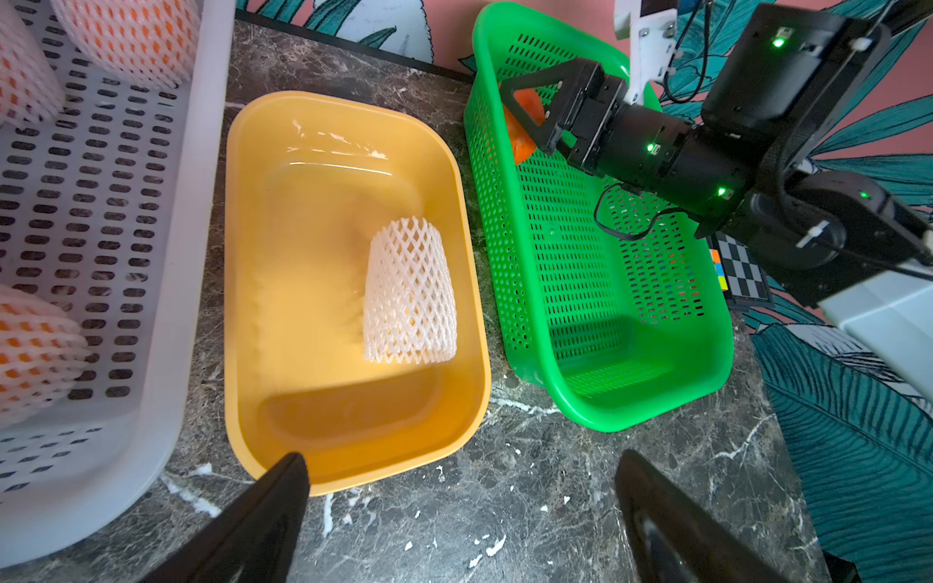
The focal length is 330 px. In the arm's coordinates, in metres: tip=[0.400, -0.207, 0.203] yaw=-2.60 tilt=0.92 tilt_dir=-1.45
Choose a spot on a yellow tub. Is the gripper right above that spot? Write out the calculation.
Yellow tub: pixel (335, 166)
Spot straight below the gripper: (347, 432)
Offset right in the image ≈ -0.033 m
Offset up in the image ≈ 0.205 m
Image right, in the arm's axes = (cos(yaw), sin(yaw)) = (cos(-2.60), sin(-2.60)) = (-0.857, -0.516)
Image up, in the arm's axes = (-sin(yaw), cos(yaw)) = (0.516, -0.857)
Move = offset right * image right + offset up * image up = -0.033 * (-0.857, -0.516) + 0.205 * (0.516, -0.857) = (0.134, -0.159) m
New position = tip + move = (0.400, -0.207) + (0.134, -0.159) = (0.534, -0.366) m
Length of the move = sqrt(0.134^2 + (-0.159)^2) = 0.208 m
Lined up (within 0.02 m)? 0.208 >= 0.02, so no
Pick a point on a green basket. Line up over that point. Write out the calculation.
Green basket: pixel (613, 314)
Spot straight below the gripper: (347, 432)
Offset right in the image ≈ 0.311 m
Offset up in the image ≈ 0.117 m
Image right, in the arm's axes = (cos(yaw), sin(yaw)) = (cos(-2.60), sin(-2.60)) = (-0.857, -0.516)
Image up, in the arm's axes = (-sin(yaw), cos(yaw)) = (0.516, -0.857)
Move = offset right * image right + offset up * image up = 0.311 * (-0.857, -0.516) + 0.117 * (0.516, -0.857) = (-0.206, -0.261) m
New position = tip + move = (0.400, -0.207) + (-0.206, -0.261) = (0.194, -0.468) m
Length of the move = sqrt((-0.206)^2 + (-0.261)^2) = 0.333 m
Lined up before the move (within 0.02 m)? 0.333 >= 0.02, so no
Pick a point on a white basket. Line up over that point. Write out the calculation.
White basket: pixel (108, 175)
Spot straight below the gripper: (347, 432)
Offset right in the image ≈ -0.172 m
Offset up in the image ≈ 0.155 m
Image right, in the arm's axes = (cos(yaw), sin(yaw)) = (cos(-2.60), sin(-2.60)) = (-0.857, -0.516)
Image up, in the arm's axes = (-sin(yaw), cos(yaw)) = (0.516, -0.857)
Move = offset right * image right + offset up * image up = -0.172 * (-0.857, -0.516) + 0.155 * (0.516, -0.857) = (0.227, -0.044) m
New position = tip + move = (0.400, -0.207) + (0.227, -0.044) = (0.627, -0.251) m
Length of the move = sqrt(0.227^2 + (-0.044)^2) = 0.231 m
Lined up before the move (within 0.02 m)? 0.231 >= 0.02, so no
